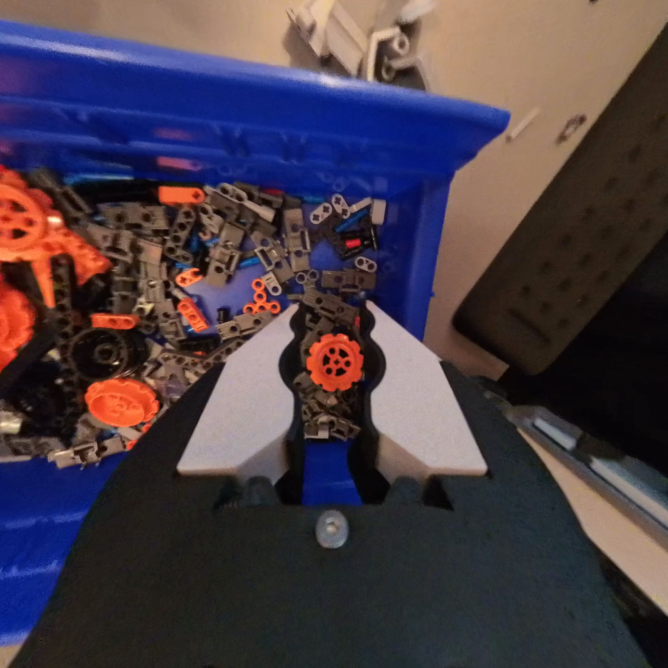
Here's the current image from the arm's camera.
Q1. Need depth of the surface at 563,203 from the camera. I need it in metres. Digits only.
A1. 0.193

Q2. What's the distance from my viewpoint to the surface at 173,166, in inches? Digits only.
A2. 5.3

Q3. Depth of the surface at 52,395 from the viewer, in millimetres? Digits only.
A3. 164

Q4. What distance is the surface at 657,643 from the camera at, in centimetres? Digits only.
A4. 23.5

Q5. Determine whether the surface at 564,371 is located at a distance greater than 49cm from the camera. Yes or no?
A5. no

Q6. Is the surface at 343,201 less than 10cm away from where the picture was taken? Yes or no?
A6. no

